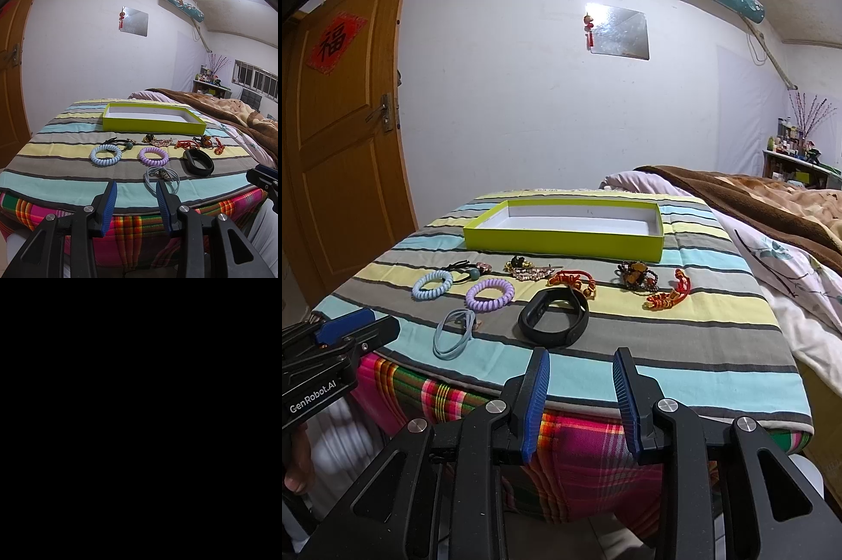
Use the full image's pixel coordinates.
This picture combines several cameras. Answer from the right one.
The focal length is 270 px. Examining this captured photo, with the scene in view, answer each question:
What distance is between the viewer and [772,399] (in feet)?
0.431

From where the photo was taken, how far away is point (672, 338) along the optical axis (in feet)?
0.659

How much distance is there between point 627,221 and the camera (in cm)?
43.4

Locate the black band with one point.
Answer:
[555, 316]

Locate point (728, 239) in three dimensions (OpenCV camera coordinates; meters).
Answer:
(0.263, -0.067, 0.359)

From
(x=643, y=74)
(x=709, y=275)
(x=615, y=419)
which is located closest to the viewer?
(x=615, y=419)

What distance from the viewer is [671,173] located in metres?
0.809

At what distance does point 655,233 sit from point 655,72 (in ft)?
5.199

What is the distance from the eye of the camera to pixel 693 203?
1.709 ft

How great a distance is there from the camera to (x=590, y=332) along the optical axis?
21.9cm

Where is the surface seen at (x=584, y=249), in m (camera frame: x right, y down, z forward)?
(0.028, -0.037, 0.330)

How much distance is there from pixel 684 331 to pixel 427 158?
1.538 meters

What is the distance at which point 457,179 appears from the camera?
1350 millimetres

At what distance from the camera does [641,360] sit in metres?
0.186

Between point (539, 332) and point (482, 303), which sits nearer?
point (539, 332)

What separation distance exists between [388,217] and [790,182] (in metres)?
2.892

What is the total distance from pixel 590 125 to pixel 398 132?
3.403 ft
